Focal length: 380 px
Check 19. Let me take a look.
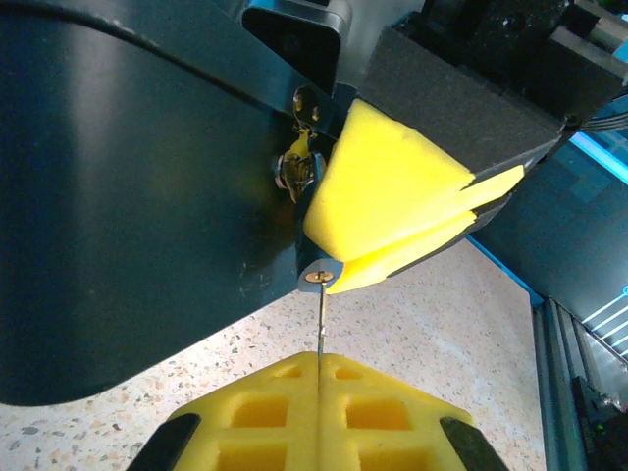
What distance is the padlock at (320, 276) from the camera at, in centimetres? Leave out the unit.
10.7
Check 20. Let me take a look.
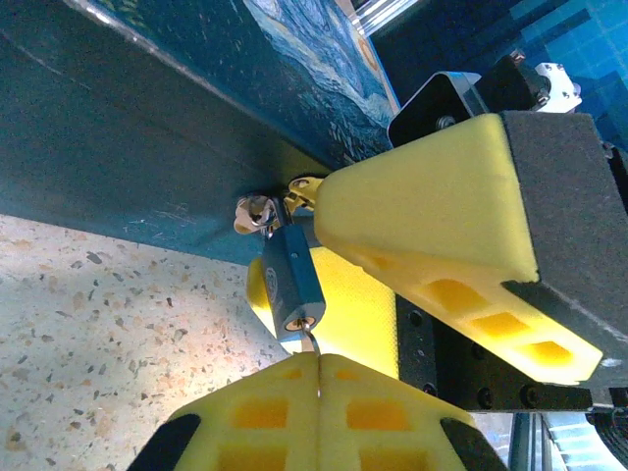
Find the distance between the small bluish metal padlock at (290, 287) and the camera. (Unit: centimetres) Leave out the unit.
9.9
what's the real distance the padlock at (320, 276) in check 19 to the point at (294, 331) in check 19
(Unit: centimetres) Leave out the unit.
15.8
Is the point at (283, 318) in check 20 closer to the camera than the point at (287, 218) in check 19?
Yes
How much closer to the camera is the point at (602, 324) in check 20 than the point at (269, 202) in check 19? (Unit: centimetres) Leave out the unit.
5.2
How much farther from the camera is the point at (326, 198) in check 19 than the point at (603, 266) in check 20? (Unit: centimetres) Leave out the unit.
3.1
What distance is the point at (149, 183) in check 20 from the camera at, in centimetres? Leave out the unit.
9.9
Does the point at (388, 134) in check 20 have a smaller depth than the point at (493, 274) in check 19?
Yes
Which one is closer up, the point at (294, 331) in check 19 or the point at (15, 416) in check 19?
point at (15, 416) in check 19
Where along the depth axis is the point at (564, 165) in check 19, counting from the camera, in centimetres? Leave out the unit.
58.0
